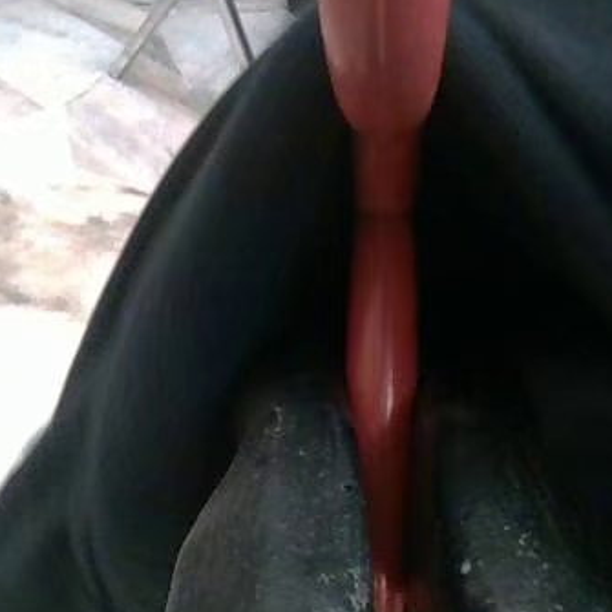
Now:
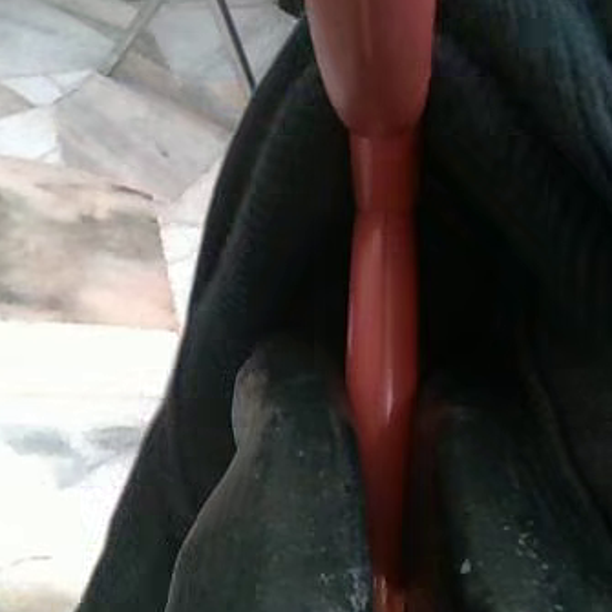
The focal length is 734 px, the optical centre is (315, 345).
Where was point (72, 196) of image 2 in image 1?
[81, 198]
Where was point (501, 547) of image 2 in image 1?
on the gripper
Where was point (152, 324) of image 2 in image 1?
hidden
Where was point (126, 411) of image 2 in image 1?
hidden
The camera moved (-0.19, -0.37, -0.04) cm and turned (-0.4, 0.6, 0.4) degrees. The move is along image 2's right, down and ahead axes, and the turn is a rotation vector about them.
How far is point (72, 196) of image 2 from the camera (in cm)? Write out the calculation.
Same point in image 1: (81, 198)
Lens distortion: small
With the camera's turn undone = (81, 198) rotated by (0.4, -0.6, -0.4) degrees = (71, 194)
Parallax in y = 194 - 196 = -2 px, too small to triangulate
Depth by eye ≈ 112.5 cm
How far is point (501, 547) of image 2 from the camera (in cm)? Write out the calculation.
Same point in image 1: it moves with the camera, so can't triangulate
Depth by eye ≈ 5.8 cm
